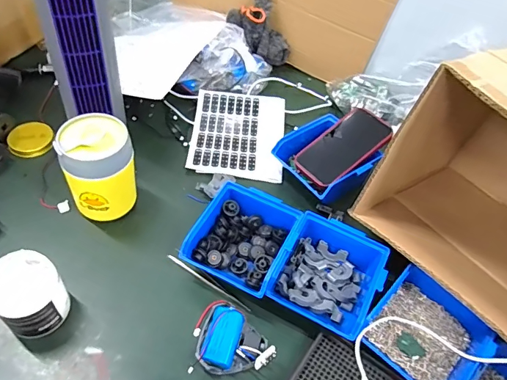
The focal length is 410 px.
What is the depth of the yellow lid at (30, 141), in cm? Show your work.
Endpoints: (6, 139), (53, 139)
True size ≈ 7.8 cm
Size in the image = 53 − 6 = 47 px
Depth = focal length × true size / size in the image = 410 × 7.8 / 47 = 68.0 cm
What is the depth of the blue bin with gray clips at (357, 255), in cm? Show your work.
Endpoints: (283, 250), (373, 297)
True size ≈ 12.8 cm
Size in the image = √((373 − 283)² + (297 − 250)²) = 102 px
Depth = focal length × true size / size in the image = 410 × 12.8 / 102 = 51.5 cm
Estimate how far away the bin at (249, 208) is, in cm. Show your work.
Endpoints: (197, 218), (281, 261)
True size ≈ 12.5 cm
Size in the image = √((281 − 197)² + (261 − 218)²) = 94 px
Depth = focal length × true size / size in the image = 410 × 12.5 / 94 = 54.5 cm
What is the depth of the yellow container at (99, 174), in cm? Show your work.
Endpoints: (95, 112), (95, 221)
True size ≈ 14.7 cm
Size in the image = 221 − 112 = 109 px
Depth = focal length × true size / size in the image = 410 × 14.7 / 109 = 55.3 cm
